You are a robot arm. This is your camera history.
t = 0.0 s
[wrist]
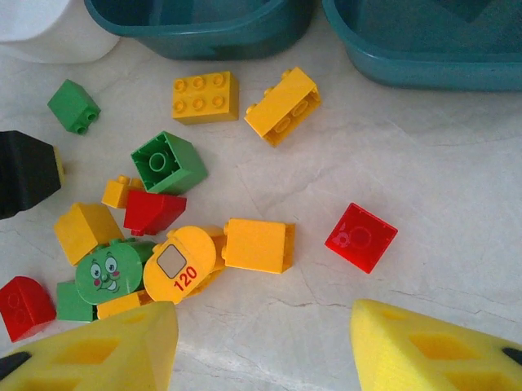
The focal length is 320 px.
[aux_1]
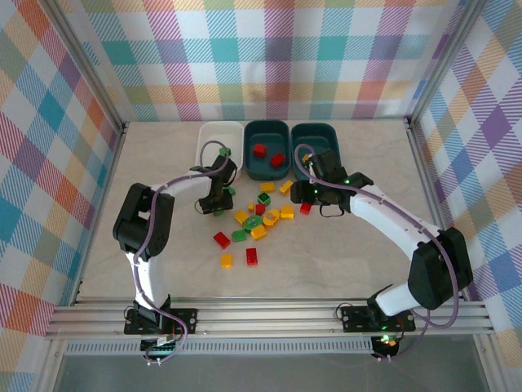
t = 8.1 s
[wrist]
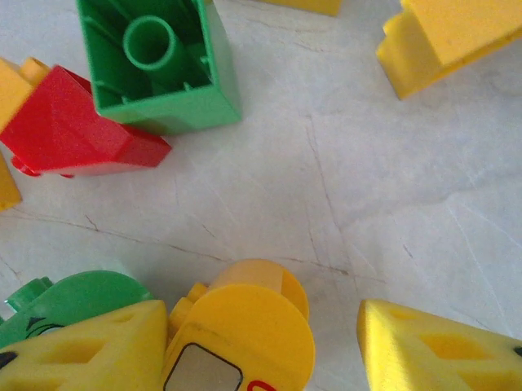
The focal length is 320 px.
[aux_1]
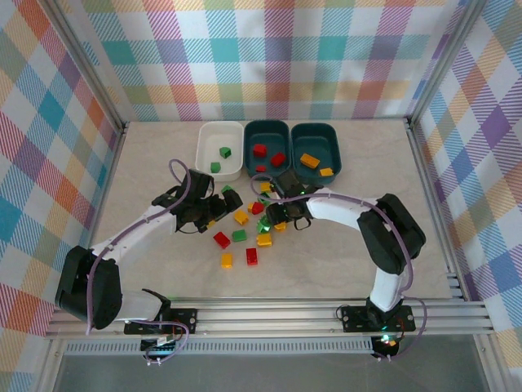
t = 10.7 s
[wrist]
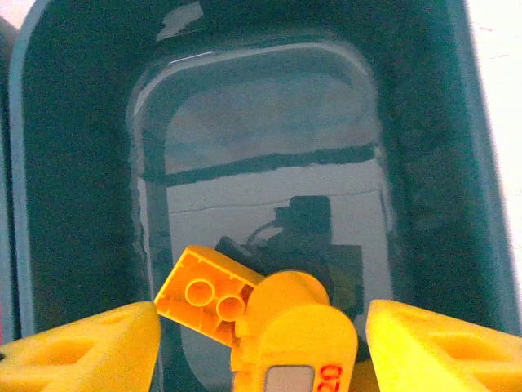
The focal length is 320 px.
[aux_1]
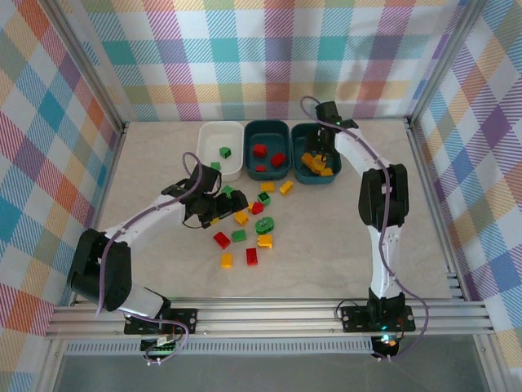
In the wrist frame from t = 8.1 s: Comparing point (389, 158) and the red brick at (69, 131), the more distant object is point (389, 158).
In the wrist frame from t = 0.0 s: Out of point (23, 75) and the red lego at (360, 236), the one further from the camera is point (23, 75).
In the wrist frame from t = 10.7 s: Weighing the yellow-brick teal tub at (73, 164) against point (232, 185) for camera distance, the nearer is the yellow-brick teal tub at (73, 164).
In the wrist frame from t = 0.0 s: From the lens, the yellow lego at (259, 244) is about 203 mm away.
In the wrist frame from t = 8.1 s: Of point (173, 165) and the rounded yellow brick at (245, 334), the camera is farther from point (173, 165).
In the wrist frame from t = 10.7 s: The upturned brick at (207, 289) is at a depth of 140 mm.
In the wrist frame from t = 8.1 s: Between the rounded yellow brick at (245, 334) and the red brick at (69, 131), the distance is 75 mm.
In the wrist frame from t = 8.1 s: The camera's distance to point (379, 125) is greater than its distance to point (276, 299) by 30 mm.
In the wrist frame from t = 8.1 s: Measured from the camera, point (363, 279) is 115 mm away.
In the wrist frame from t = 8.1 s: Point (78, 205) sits 125 mm from the camera.
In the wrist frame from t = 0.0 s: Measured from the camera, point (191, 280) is 216 mm away.
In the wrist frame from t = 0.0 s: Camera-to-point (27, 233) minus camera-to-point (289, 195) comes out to 78 mm.
